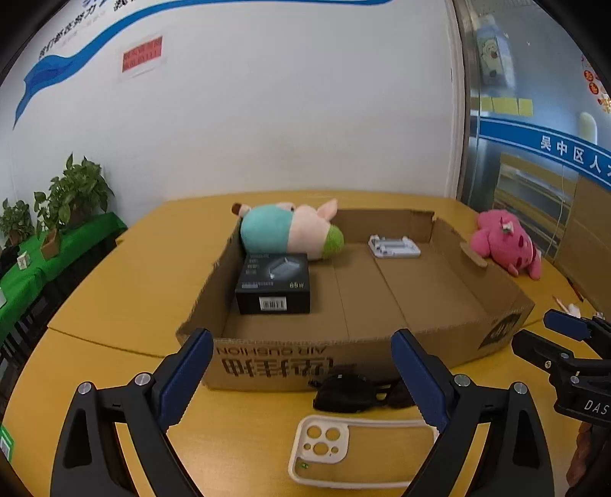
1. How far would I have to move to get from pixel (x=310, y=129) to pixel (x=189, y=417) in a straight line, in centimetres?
93.1 centimetres
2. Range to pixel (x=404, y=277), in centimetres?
40.0 centimetres
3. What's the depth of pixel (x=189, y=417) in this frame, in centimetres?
19.2 centimetres
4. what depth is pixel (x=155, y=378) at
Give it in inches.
2.6 inches
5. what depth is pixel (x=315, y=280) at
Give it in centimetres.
39.8 centimetres
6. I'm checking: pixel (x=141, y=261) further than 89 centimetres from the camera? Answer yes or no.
no
